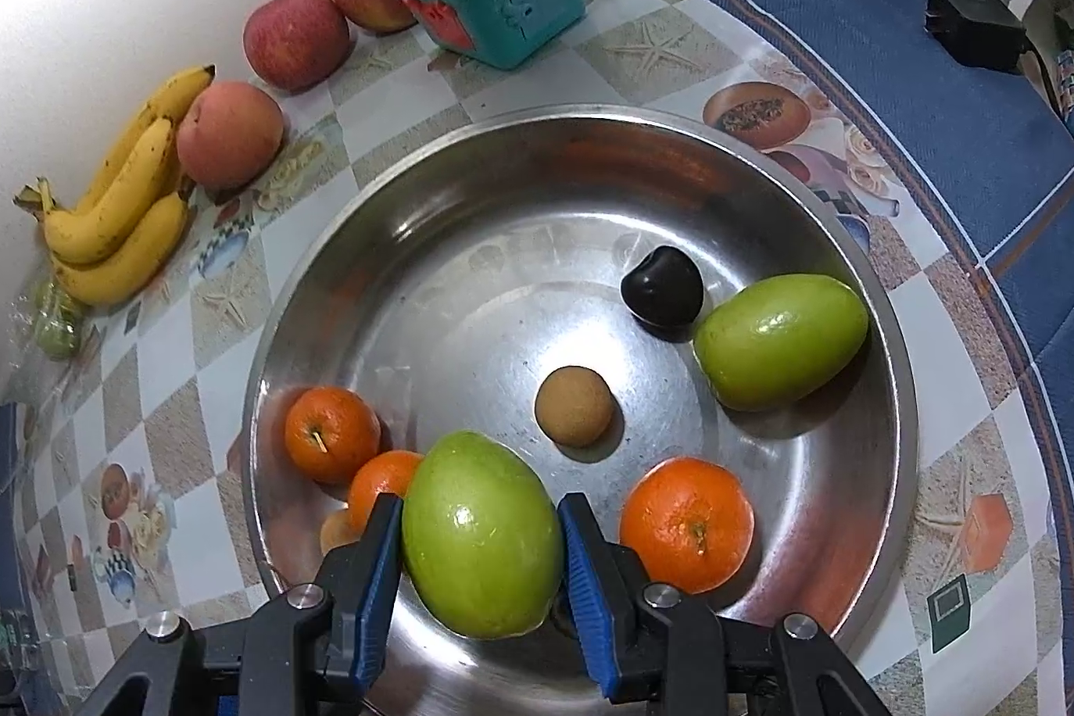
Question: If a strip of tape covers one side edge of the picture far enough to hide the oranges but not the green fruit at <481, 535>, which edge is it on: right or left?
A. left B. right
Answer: B

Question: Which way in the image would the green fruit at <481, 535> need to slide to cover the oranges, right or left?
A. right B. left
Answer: A

